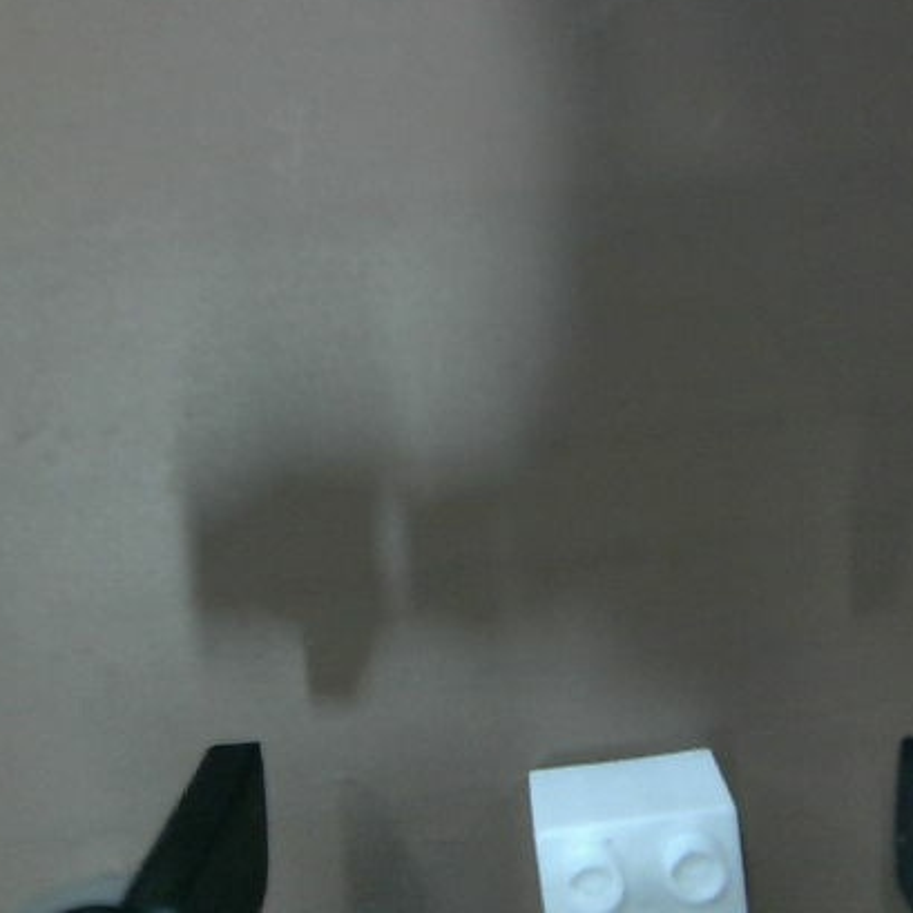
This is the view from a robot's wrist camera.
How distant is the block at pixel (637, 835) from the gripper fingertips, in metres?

Around 0.016 metres.

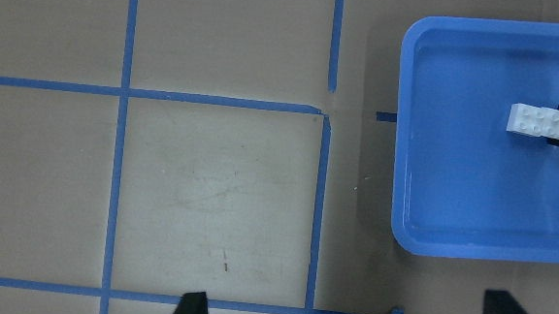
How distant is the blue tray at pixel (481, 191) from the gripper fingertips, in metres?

Around 0.409 metres.

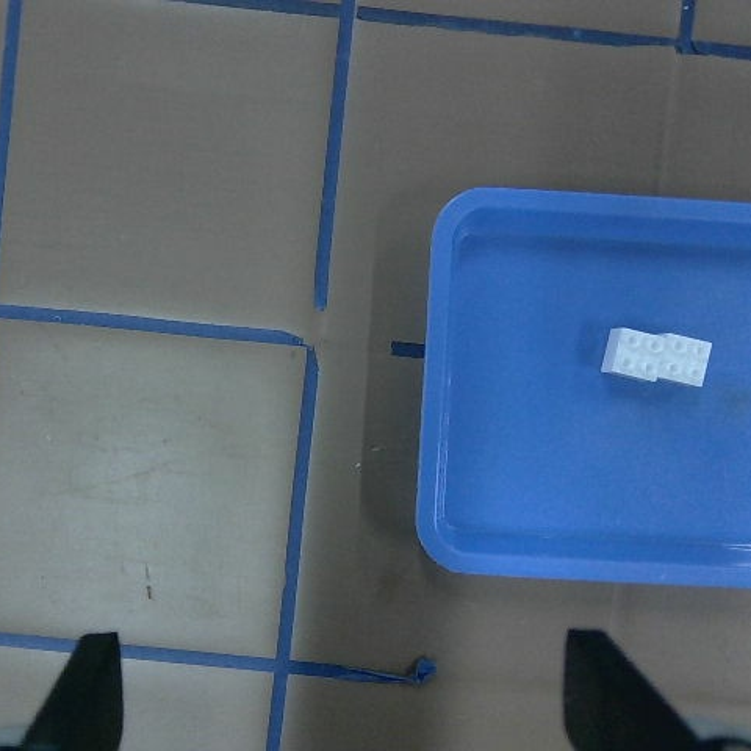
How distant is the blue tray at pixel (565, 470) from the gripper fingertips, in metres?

Around 0.410 metres.

